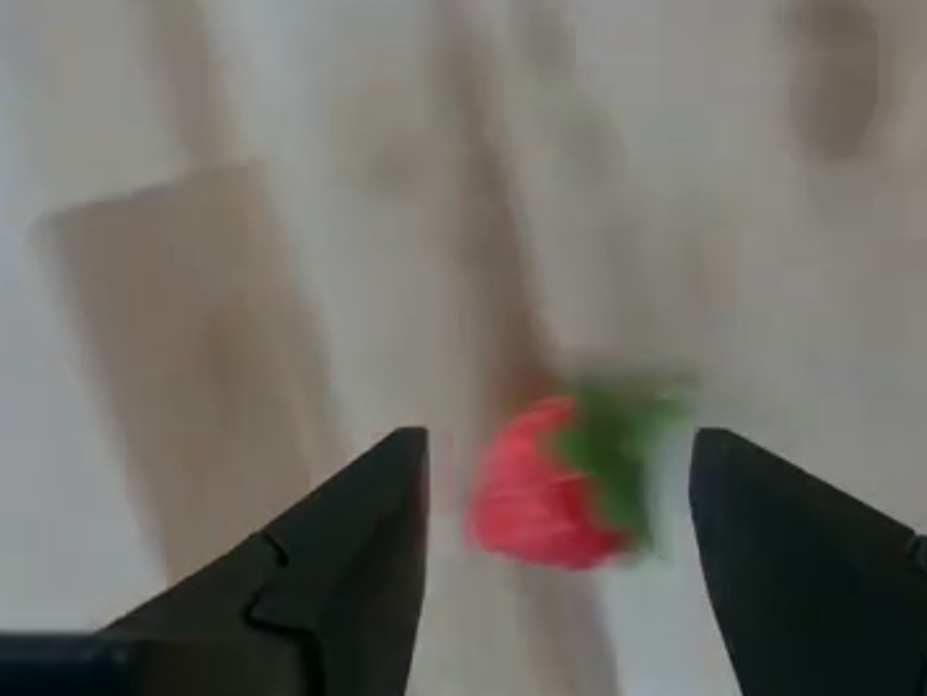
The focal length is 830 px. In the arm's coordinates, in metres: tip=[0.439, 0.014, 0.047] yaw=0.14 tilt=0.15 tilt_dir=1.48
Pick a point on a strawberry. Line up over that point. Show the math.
Strawberry: pixel (559, 497)
Going straight down, the gripper lands at: (543, 369)
Offset right in the picture: about 0.002 m
Offset up in the picture: about -0.021 m
Picture right, in the arm's axes = (cos(yaw), sin(yaw)) = (cos(0.14), sin(0.14)) = (0.990, 0.140)
Picture up, in the arm's axes = (-sin(yaw), cos(yaw)) = (-0.140, 0.990)
Move = offset right * picture right + offset up * picture up = 0.002 * (0.990, 0.140) + (-0.021) * (-0.140, 0.990) = (0.005, -0.021) m
Goal = tip + move = (0.439, 0.014) + (0.005, -0.021) = (0.444, -0.007) m
Length of the move = sqrt(0.005^2 + (-0.021)^2) = 0.022 m
Lined up before the move (within 0.02 m)? 0.022 >= 0.02, so no
